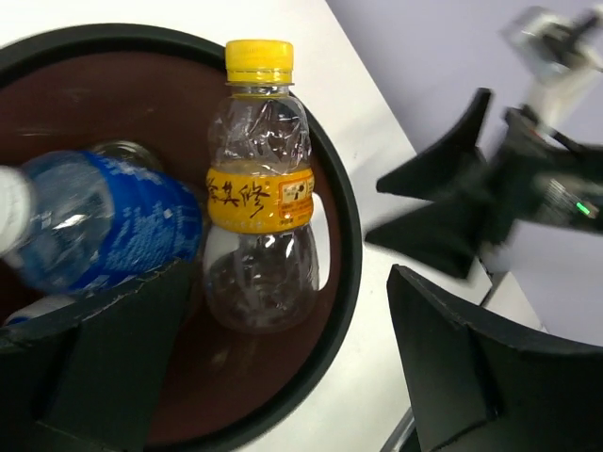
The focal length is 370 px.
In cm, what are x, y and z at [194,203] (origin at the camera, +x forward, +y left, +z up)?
(20.5, 5.9, 1.4)

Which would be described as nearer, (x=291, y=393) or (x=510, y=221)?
(x=291, y=393)

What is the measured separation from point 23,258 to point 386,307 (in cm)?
46.3

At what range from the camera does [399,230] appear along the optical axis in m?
0.26

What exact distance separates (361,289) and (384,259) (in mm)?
65

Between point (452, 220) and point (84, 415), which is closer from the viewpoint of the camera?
point (84, 415)

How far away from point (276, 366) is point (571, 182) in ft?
0.72

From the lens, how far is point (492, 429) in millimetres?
71

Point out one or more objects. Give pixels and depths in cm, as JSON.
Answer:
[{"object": "bin", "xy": [346, 236], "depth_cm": 21.5}, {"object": "blue-labelled bottle", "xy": [114, 227], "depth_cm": 15.0}]

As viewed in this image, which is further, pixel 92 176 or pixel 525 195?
pixel 525 195

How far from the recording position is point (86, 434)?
0.08 metres

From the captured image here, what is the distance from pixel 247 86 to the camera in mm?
169

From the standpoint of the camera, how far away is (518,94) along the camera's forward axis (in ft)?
1.69

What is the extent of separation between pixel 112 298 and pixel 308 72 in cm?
50.7

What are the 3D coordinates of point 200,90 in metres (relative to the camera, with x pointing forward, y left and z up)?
(0.212, 0.058, 0.080)

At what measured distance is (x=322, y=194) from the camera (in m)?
0.22

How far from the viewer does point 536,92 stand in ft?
0.75

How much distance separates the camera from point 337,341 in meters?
0.20
